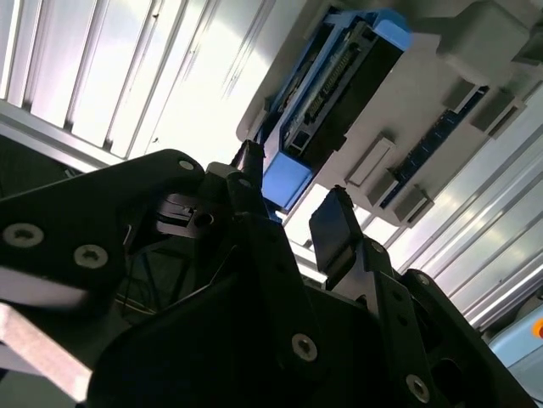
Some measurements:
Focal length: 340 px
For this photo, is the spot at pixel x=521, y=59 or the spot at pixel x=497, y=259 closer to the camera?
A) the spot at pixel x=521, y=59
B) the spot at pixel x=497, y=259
A)
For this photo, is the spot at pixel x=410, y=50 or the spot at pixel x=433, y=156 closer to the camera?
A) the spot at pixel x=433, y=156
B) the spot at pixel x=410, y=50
B)
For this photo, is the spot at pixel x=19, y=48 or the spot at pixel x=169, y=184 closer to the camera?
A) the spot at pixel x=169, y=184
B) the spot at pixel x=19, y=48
A)
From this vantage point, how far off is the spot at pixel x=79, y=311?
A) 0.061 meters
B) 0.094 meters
A)
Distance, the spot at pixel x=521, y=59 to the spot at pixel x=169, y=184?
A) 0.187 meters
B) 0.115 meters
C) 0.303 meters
C)
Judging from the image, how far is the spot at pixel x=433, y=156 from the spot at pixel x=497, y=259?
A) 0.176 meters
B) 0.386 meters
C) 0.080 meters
A)
